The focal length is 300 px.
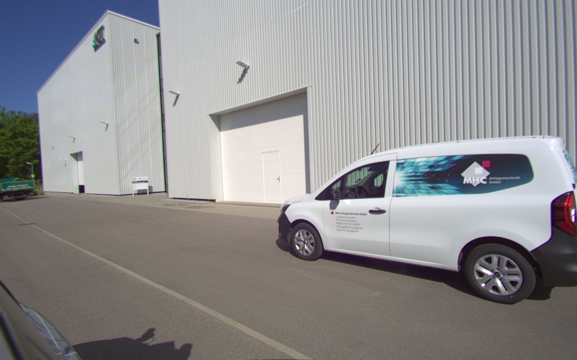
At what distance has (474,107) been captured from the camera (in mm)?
7372

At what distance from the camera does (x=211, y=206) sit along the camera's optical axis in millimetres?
13932

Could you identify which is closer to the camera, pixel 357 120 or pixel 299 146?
pixel 357 120

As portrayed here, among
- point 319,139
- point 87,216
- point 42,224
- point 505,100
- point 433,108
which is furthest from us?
point 87,216

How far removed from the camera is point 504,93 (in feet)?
23.0

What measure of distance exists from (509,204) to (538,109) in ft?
16.5

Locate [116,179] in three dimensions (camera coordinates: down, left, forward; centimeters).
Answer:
(4, 1352, 2420)

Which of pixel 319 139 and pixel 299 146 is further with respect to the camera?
pixel 299 146

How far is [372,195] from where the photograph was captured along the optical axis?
4220 mm

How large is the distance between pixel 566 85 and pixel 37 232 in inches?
590

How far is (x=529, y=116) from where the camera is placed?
670 centimetres

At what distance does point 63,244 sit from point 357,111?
8.96m

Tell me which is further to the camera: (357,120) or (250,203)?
(250,203)

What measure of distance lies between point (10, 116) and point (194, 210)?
6596cm

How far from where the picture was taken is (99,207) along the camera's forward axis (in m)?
17.0

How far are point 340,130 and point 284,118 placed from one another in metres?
3.24

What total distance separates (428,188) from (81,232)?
9.86 metres

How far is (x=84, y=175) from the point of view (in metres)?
30.2

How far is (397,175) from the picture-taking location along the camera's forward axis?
4.05 meters

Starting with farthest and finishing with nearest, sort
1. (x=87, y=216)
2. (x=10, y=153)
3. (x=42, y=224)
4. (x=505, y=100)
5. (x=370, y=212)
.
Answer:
(x=10, y=153) → (x=87, y=216) → (x=42, y=224) → (x=505, y=100) → (x=370, y=212)

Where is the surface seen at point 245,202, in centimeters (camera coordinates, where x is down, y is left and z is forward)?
(111, 183, 1446)

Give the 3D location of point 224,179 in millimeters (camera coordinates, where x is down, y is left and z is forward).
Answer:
(44, 3131, 15615)

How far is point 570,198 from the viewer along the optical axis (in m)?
2.92
